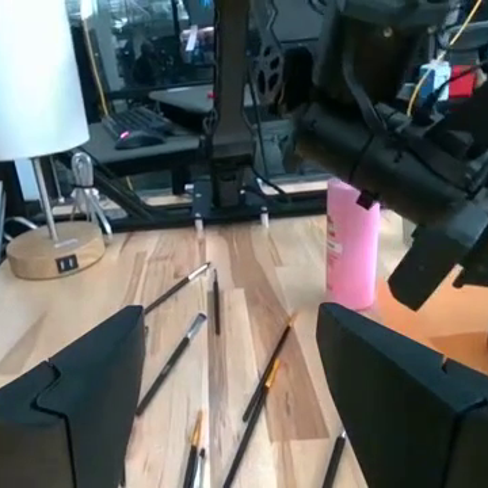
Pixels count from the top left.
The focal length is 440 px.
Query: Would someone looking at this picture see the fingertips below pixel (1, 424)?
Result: No.
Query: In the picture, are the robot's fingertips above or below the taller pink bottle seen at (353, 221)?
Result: In the picture, the robot's fingertips are below the taller pink bottle seen at (353, 221).
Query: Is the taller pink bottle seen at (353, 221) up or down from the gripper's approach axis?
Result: It's down.
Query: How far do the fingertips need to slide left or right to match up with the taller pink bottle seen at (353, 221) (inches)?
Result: Approximately 5.4 inches right.
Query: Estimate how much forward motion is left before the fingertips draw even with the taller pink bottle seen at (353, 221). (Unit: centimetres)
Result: It's 30.6 centimetres.
